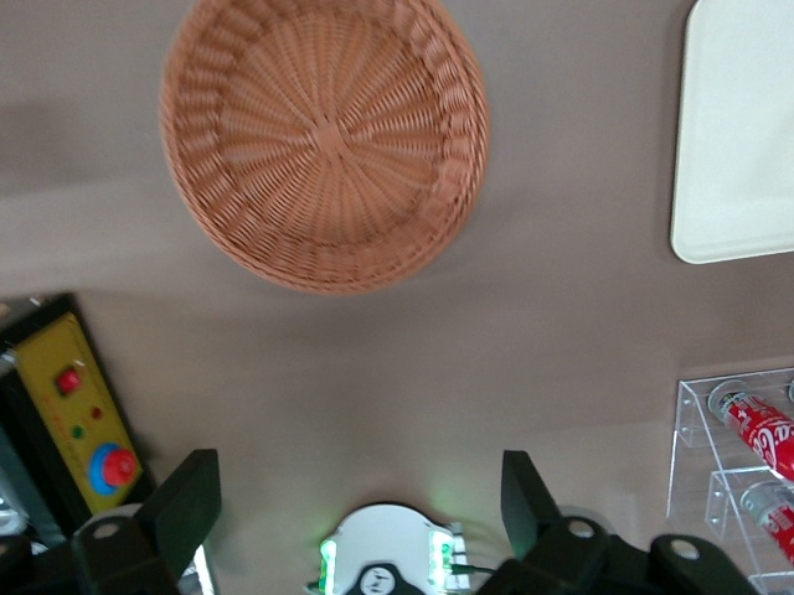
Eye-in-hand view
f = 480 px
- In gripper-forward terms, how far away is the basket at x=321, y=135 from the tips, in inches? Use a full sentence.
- Along where the gripper points, the separation between its tips and the basket at x=321, y=135 is 13.2 inches.
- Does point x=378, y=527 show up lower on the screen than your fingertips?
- Yes.
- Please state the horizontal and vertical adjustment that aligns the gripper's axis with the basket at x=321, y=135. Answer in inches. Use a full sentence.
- To center the basket at x=321, y=135 on the tool axis, the gripper moves 2.5 inches to the left and 6.4 inches up.
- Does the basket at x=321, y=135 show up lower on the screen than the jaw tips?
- No.
